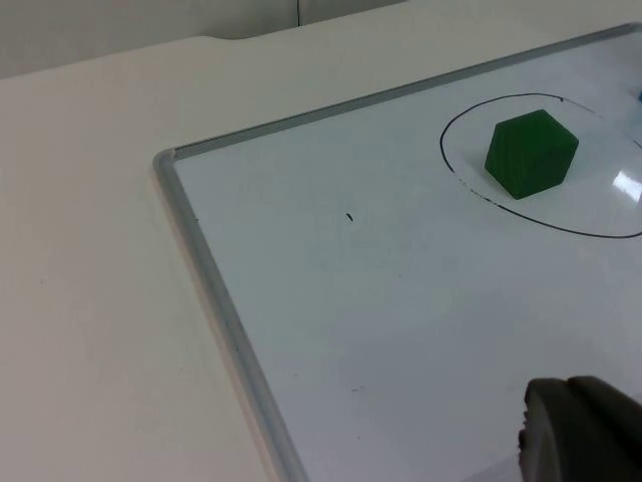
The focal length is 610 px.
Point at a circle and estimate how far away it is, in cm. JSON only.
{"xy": [596, 201], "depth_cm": 53.7}
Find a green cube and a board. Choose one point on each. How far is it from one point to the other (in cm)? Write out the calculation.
Green cube: pixel (532, 151), depth ≈ 50.2 cm
Board: pixel (393, 298), depth ≈ 46.7 cm
Gap across the image ≈ 16.5 cm
Depth gap = 50.2 - 46.7 = 3.5 cm
Total distance = sqrt(gap across the image^2 + depth gap^2) = sqrt(16.5^2 + 3.5^2) = 16.9 cm
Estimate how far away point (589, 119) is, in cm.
61.4
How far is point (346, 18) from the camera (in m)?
0.761
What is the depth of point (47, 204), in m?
0.538
